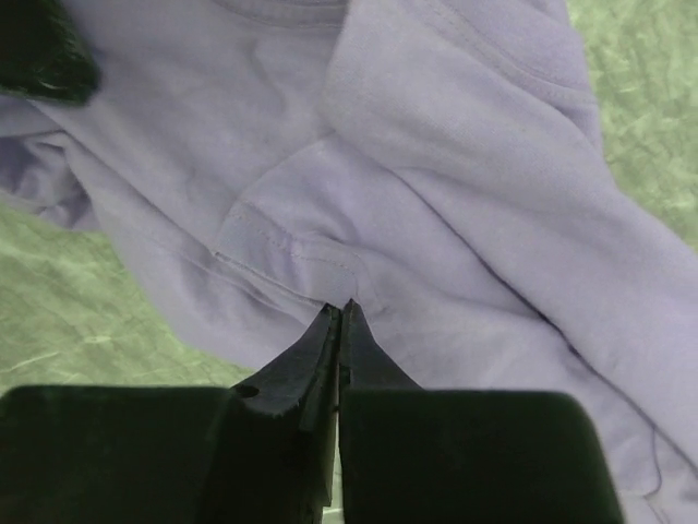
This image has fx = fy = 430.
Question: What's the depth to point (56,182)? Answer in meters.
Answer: 0.145 meters

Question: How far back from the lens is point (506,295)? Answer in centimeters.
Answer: 17.5 centimeters

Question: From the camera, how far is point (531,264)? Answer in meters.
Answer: 0.168 meters

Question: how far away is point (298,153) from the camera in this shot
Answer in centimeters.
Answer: 15.4 centimeters

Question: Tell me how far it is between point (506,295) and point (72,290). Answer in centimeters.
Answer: 18.2 centimeters

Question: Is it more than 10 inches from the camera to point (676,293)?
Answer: no

